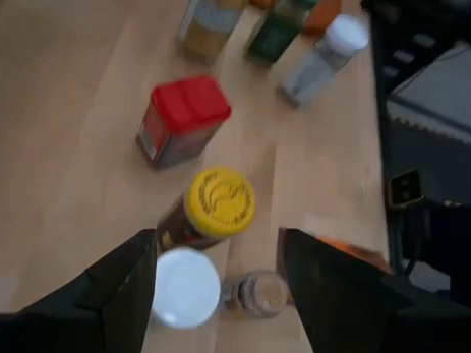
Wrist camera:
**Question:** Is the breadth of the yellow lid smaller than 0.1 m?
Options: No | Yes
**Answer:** Yes

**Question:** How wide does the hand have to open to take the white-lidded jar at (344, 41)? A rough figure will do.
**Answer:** 0.04 m

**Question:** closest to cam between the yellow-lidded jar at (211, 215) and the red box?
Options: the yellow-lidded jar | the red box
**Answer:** the yellow-lidded jar

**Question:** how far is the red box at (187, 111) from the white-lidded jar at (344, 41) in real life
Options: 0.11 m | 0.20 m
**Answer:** 0.20 m

